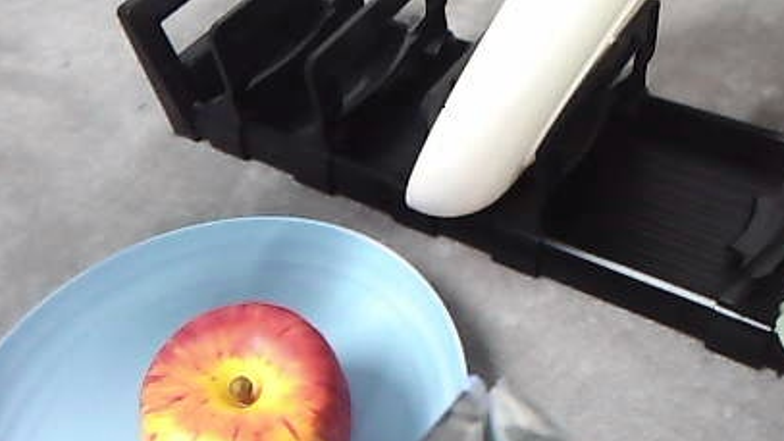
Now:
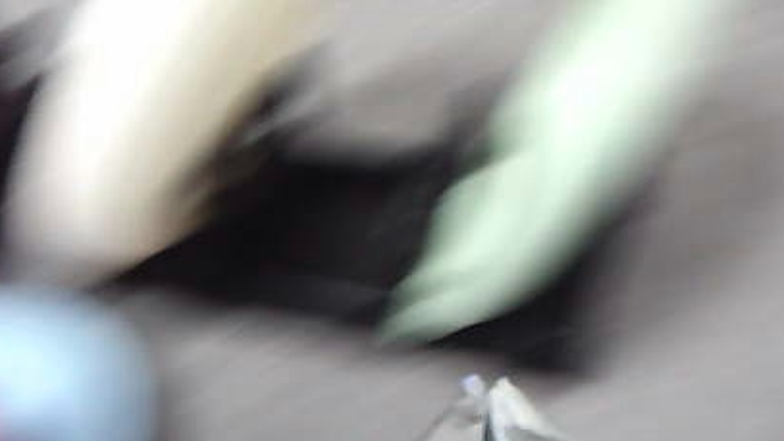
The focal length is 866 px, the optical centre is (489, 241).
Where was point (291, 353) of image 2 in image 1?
[610, 336]
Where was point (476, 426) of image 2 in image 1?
on the gripper
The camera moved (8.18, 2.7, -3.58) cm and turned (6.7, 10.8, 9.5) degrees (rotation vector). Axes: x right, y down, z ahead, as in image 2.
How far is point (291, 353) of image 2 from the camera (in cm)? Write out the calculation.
Match in image 1: (610, 336)
Lens distortion: small
With the camera's turn undone = (610, 336) rotated by (-6.7, -10.8, -9.5) degrees = (470, 431)
Shift in x = 470 - 291 = 179 px
Pixels from centre = 470 - 489 = -19 px
Depth = (focal length * move right - pixels from centre * move ahead) / shift = (866 * 8.18 - (-19) * (-3.58)) / 179 = (7083.88 - 68.02) / 179 = 7015.86 / 179 = 39.2 cm
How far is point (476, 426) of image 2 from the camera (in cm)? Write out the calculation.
Match in image 1: it moves with the camera, so can't triangulate
Estimated depth ~ 11.4 cm
